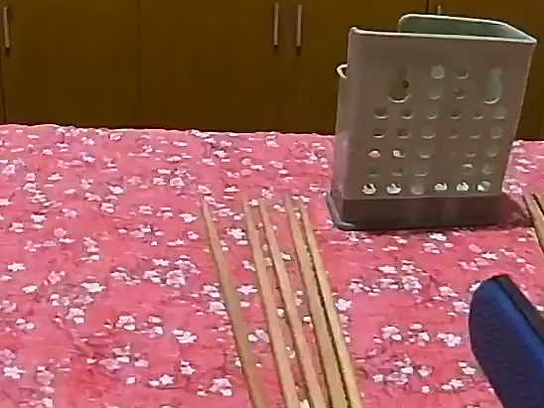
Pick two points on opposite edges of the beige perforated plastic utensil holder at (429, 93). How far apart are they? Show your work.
Real size ~ 15.5 cm
Edge pixels: (423, 228), (440, 16)
Size in pixels = sqrt((440 - 423)**2 + (228 - 16)**2) = 213 px
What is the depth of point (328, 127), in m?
1.631
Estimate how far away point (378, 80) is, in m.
0.380
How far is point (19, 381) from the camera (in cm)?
26.8
